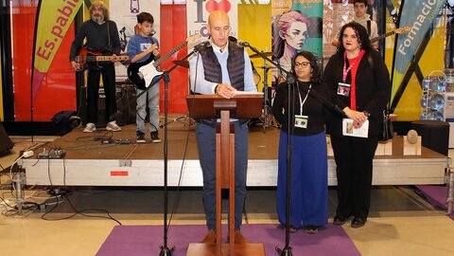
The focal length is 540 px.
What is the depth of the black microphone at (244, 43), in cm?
327.1
